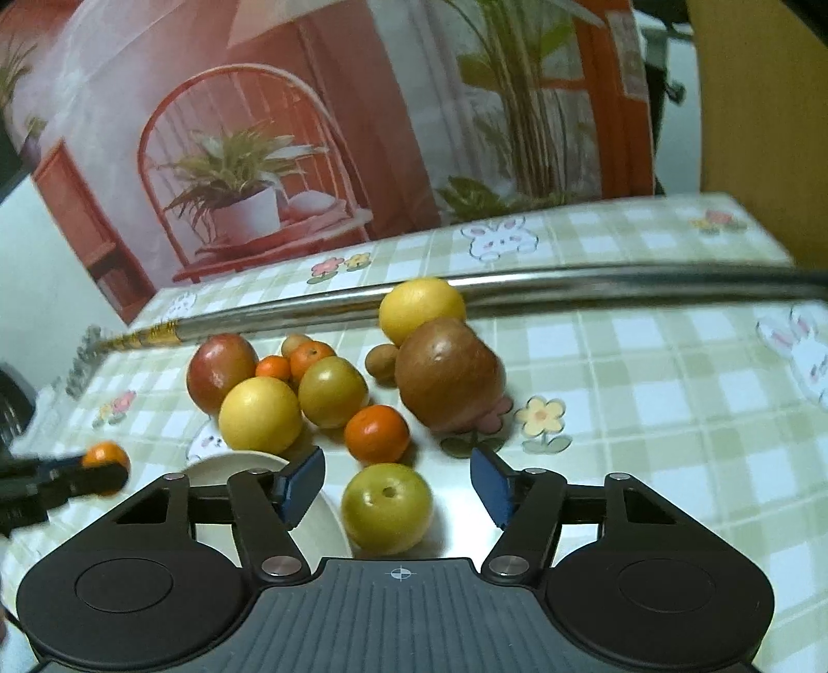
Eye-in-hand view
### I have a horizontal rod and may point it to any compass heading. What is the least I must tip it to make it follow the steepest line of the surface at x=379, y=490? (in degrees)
9

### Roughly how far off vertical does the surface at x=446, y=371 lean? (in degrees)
52

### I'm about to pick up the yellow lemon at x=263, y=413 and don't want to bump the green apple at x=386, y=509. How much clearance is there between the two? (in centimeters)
8

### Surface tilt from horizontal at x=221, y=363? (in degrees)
35

